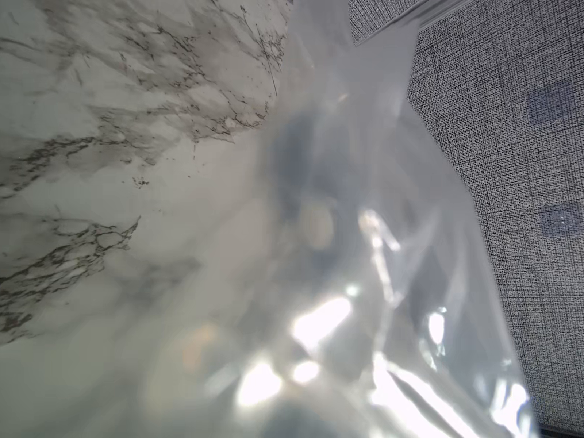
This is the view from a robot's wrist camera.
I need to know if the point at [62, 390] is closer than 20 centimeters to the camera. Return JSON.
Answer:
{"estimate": true}
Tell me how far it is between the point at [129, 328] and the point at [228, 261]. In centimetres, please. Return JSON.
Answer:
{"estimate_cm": 8.4}
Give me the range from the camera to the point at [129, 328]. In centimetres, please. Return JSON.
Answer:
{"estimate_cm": 15.2}
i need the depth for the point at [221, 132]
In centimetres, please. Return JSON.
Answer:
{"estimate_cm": 23.4}
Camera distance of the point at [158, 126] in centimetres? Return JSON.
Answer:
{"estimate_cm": 18.7}
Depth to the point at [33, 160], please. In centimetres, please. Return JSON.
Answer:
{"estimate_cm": 13.0}
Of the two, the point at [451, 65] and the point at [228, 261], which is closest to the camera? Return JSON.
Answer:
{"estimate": "point at [228, 261]"}
